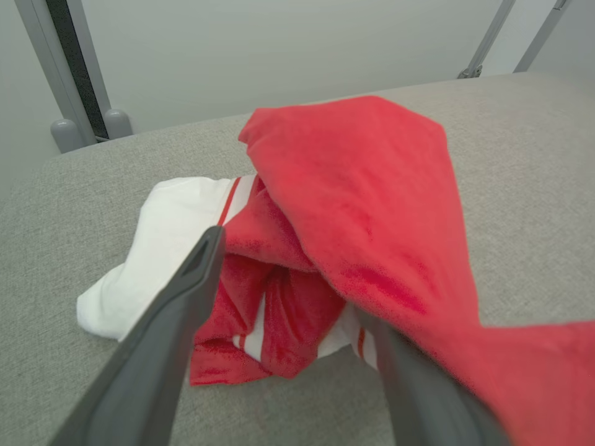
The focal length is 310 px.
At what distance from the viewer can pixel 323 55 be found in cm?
64.7

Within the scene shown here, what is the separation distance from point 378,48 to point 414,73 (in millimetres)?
205

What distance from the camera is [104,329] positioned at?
0.486 feet

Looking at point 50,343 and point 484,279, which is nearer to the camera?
point 50,343

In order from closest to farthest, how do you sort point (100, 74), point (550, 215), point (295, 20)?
point (550, 215) → point (100, 74) → point (295, 20)

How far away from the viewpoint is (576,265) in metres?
0.233

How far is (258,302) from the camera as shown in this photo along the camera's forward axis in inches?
5.73

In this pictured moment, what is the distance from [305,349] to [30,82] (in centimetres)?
52.3

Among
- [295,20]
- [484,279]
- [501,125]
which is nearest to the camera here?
[484,279]

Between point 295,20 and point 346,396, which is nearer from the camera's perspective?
point 346,396

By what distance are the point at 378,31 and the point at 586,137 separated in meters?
0.473

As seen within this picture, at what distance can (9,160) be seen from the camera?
44.4cm

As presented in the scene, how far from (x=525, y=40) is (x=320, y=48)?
0.593 meters

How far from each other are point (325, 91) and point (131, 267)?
26.79 inches

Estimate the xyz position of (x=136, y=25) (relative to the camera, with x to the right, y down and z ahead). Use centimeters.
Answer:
(-23.6, -28.8, 42.2)

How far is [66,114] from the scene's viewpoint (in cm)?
45.0

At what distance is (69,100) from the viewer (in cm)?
44.2

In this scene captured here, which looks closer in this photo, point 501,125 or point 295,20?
point 501,125

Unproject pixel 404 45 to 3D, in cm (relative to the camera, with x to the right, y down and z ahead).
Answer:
(26.8, -44.7, 75.9)

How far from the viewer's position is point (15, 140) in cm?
43.0

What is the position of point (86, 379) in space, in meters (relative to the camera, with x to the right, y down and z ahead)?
(-0.107, 0.079, 0.146)

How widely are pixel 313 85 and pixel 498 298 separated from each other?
2.025 ft

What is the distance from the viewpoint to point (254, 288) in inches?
5.50
